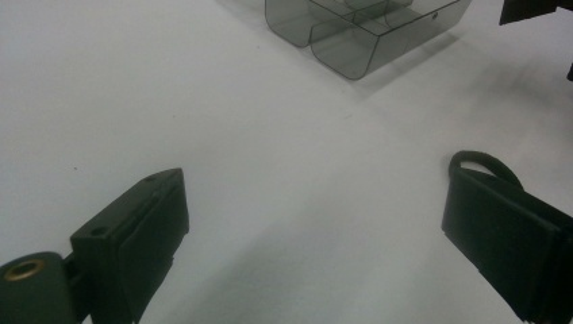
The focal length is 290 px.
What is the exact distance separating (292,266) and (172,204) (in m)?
0.080

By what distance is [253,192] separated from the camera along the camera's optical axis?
0.167m

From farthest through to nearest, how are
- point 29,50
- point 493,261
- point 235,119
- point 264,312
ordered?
point 29,50 > point 235,119 > point 264,312 > point 493,261

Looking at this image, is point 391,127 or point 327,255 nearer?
point 327,255

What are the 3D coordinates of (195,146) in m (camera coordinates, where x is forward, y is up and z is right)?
(0.183, 0.010, -0.057)

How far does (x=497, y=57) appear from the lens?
1.015ft

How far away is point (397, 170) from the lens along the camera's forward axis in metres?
0.190

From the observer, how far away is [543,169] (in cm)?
20.8

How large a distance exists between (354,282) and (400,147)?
0.340 feet

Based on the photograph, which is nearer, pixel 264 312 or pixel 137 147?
pixel 264 312

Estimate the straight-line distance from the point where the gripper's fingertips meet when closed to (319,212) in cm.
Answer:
5.5

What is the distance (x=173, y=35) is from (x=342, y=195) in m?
0.206

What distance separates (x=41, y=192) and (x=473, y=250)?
0.192 metres

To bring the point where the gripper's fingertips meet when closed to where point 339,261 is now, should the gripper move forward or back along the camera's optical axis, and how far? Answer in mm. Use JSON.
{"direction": "forward", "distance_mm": 34}

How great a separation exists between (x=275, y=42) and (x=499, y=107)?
20.5cm

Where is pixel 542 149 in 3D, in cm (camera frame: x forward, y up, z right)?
(22.1, 1.0, 19.5)

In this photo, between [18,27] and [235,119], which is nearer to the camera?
[235,119]

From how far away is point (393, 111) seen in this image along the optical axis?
0.750 ft

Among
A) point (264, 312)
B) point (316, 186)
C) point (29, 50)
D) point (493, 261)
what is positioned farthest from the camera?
point (29, 50)

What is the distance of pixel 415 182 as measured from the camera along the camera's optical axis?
0.185 metres

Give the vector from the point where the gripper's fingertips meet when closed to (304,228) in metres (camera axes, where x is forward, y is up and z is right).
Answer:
(0.043, -0.028, 0.000)

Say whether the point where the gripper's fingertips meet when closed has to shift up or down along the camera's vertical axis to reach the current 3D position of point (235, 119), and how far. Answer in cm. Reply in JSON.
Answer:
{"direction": "up", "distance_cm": 3.7}

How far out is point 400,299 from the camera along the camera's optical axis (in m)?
0.140

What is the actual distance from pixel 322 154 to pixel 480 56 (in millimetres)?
239

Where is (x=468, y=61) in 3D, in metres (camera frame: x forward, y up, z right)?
(0.295, 0.103, 0.184)

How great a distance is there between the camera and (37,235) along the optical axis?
13.7 cm

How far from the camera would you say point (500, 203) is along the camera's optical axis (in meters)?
0.065
